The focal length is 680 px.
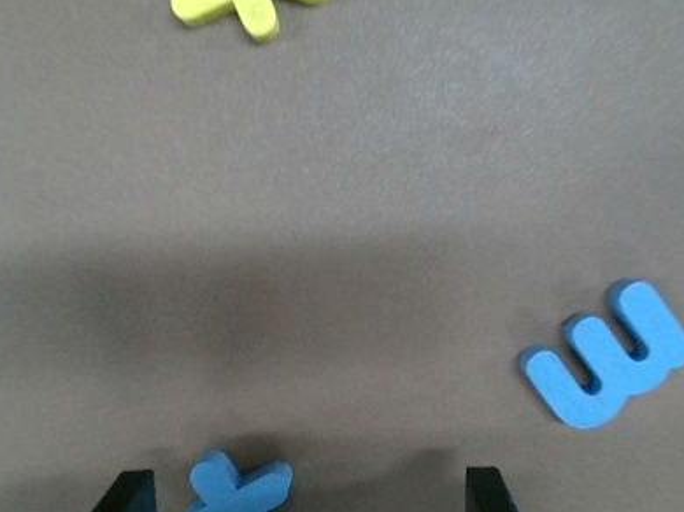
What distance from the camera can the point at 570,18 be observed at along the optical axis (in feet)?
0.520

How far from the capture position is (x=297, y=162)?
16.2cm

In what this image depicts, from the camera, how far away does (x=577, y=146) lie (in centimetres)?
16.1

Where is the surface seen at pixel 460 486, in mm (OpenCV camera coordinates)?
(30, 58, 169)

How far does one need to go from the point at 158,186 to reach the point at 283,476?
7.5 centimetres

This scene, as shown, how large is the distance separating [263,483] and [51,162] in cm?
9.2

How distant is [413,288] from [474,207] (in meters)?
0.024

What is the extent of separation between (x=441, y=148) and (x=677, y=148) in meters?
0.057

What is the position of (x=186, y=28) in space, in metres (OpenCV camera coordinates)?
(-0.037, -0.054, 0.160)

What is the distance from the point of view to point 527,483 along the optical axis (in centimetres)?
16.9

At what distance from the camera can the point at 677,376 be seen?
0.544 feet

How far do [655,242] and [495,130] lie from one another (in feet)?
0.156

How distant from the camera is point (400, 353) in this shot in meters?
0.166

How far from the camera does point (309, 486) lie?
0.169 metres

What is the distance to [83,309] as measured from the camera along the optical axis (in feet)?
0.545

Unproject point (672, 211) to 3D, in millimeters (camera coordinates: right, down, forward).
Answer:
(80, -11, 162)

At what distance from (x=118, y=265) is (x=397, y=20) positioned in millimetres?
89

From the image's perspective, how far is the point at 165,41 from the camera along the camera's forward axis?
0.160 metres
